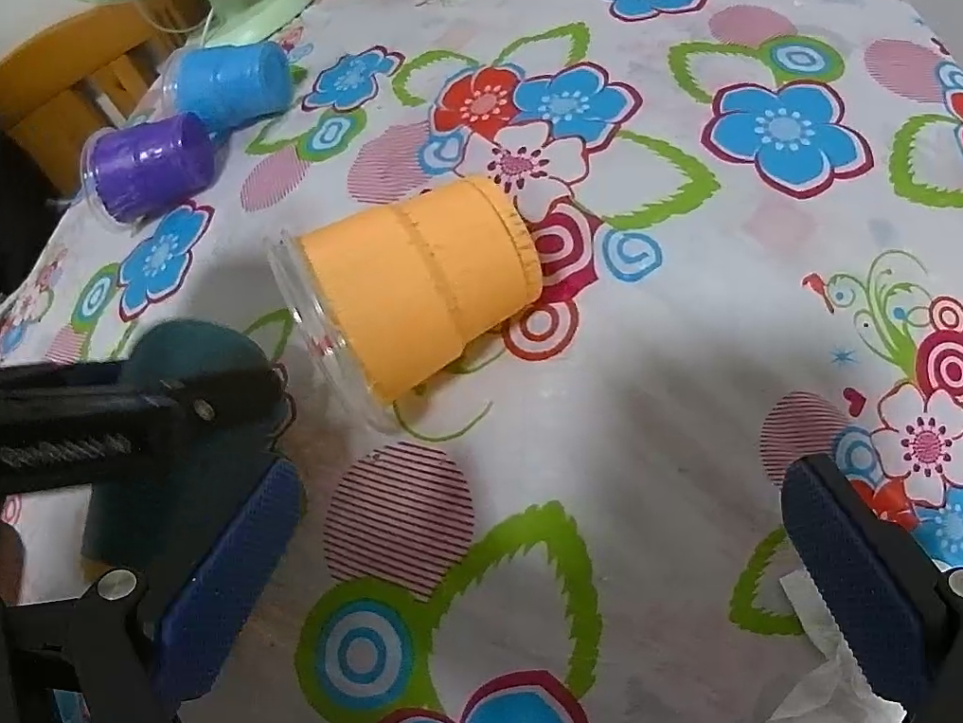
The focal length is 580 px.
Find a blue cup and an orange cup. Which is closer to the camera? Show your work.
Blue cup: at (231, 87), depth ~ 34.2 cm
Orange cup: at (389, 292), depth ~ 17.3 cm
Compare the depths: 17.3 < 34.2
Closer: orange cup
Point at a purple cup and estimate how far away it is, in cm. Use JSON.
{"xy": [147, 168], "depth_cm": 31.0}
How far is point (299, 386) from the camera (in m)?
0.231
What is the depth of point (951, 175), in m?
0.215
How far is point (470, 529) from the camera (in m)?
0.181
